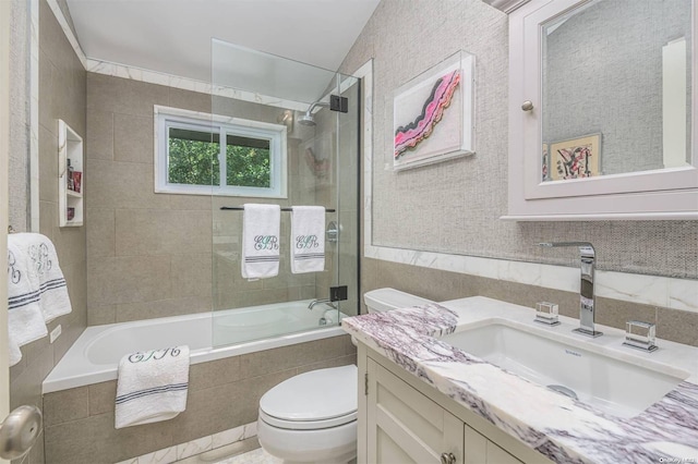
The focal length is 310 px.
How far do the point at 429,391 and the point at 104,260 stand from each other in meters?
2.43

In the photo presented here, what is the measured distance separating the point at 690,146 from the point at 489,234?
632mm

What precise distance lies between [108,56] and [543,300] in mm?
2961

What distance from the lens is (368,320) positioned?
96 centimetres

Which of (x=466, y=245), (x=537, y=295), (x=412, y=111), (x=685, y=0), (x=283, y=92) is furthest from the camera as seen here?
(x=283, y=92)

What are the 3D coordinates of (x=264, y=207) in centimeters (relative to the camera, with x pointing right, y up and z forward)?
(-52, 15, 189)

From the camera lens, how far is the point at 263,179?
2.03 meters

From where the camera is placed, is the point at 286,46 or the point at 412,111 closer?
the point at 412,111

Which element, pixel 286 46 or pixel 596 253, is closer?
pixel 596 253

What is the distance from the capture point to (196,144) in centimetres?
253

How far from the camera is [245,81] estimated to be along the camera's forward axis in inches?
74.9

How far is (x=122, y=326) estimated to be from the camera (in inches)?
86.4

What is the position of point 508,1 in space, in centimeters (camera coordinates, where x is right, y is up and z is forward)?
(55, 80, 107)

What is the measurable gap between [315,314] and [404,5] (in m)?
1.97

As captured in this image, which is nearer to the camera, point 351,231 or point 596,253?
point 596,253

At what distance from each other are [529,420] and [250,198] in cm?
179

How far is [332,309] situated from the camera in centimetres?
221

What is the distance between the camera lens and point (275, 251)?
6.33 feet

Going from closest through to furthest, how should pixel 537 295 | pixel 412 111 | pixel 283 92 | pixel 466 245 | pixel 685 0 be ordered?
pixel 685 0 < pixel 537 295 < pixel 466 245 < pixel 412 111 < pixel 283 92

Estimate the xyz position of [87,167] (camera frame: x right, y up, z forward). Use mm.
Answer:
(-1816, 451, 2148)

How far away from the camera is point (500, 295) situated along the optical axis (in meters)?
1.24

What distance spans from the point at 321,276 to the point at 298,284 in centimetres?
17

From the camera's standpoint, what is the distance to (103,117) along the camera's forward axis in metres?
2.19
